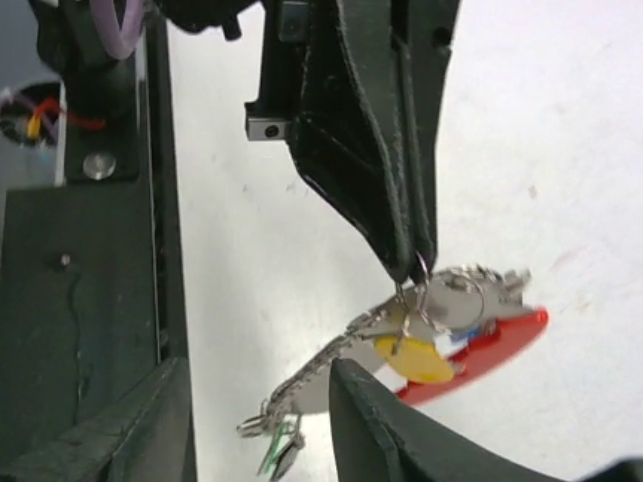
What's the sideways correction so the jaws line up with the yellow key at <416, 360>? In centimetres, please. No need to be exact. Roughly 6 centimetres right.
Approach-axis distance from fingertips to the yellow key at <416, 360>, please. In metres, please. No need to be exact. Roughly 0.04 metres.
